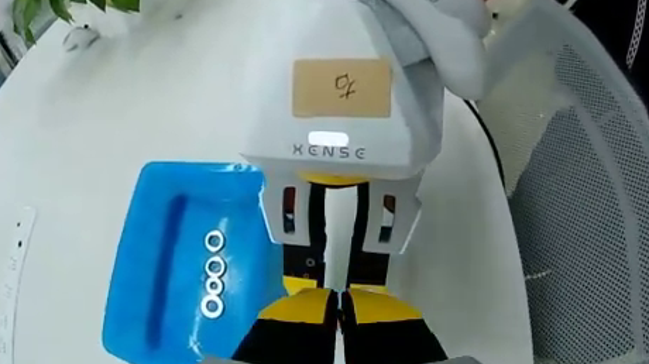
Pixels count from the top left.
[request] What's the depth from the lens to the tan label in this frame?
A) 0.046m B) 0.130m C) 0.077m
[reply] C
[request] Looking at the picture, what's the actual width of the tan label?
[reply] 0.015m
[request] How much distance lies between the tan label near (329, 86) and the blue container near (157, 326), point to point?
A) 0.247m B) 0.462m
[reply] A
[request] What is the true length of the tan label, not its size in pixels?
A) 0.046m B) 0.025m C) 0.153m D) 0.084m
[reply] B
